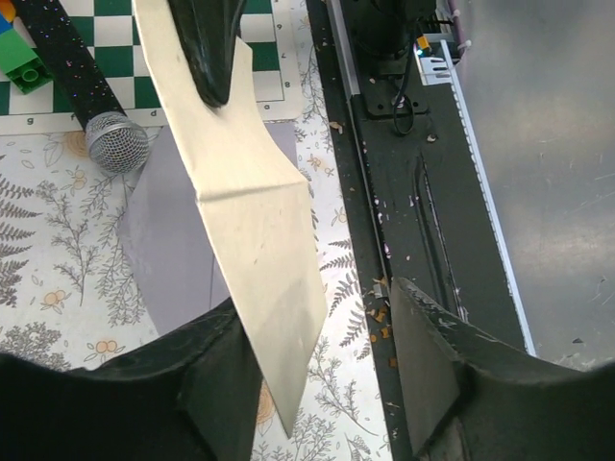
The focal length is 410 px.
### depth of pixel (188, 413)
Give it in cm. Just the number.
6.4

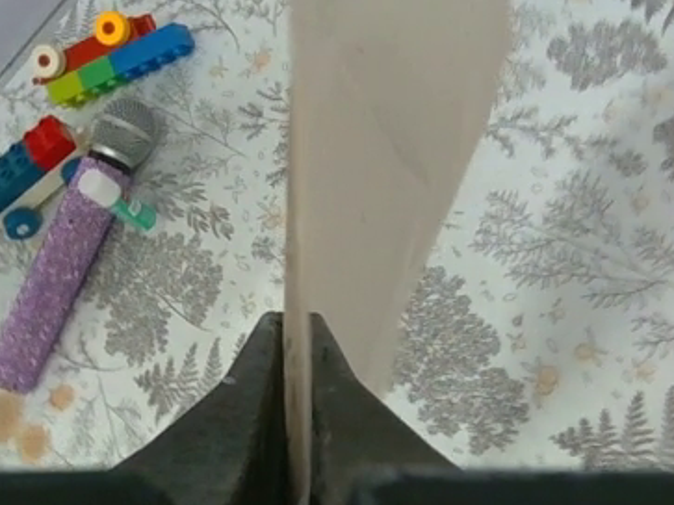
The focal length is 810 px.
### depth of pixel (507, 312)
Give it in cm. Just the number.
48.8

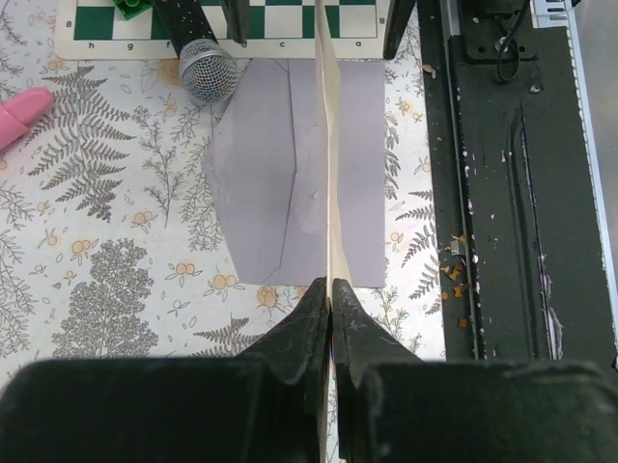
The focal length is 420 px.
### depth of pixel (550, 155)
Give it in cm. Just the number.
37.7

